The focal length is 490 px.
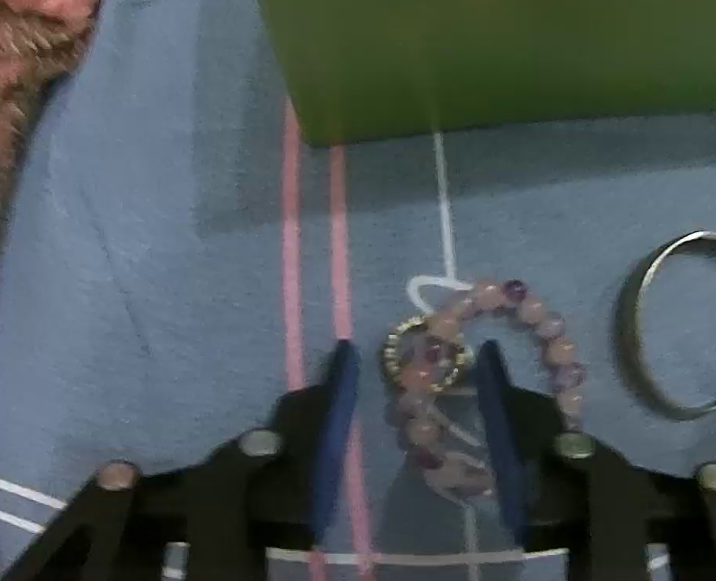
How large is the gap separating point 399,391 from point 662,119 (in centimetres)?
12.9

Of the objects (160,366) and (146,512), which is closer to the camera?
(146,512)

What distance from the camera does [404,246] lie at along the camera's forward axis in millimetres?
136

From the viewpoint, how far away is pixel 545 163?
13.8 centimetres

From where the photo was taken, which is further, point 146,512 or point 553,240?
point 553,240

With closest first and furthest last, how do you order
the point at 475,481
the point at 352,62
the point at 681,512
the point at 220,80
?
the point at 681,512 < the point at 352,62 < the point at 475,481 < the point at 220,80

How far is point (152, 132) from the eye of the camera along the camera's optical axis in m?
0.145

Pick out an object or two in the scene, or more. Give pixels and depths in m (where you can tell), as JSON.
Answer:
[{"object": "silver bangle", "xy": [694, 321]}, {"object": "pink-purple bead bracelet", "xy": [549, 328]}, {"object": "green box", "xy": [572, 46], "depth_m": 0.097}]

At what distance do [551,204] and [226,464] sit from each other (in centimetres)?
11.4

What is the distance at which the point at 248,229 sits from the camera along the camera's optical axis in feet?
0.456

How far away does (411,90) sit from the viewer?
0.114 metres

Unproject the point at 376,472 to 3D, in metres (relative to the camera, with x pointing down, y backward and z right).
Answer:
(0.051, -0.128, 0.004)

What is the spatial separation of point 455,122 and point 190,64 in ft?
0.307

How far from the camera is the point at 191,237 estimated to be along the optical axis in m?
0.139

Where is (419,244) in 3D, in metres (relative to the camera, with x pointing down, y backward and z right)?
(-0.013, -0.136, 0.017)

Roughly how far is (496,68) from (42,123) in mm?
161

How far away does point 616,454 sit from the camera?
0.074 metres

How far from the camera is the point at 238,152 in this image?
0.142 m
